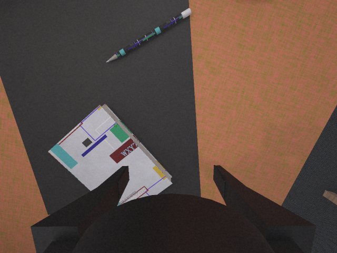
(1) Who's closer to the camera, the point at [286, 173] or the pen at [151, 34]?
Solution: the pen at [151, 34]
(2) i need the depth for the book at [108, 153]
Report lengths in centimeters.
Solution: 25 cm
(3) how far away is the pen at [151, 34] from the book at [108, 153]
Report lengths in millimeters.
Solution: 194 mm
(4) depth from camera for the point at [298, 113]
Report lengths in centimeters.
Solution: 26 cm
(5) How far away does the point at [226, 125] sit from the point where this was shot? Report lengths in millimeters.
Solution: 263 mm
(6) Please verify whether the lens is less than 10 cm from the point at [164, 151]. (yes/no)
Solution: no
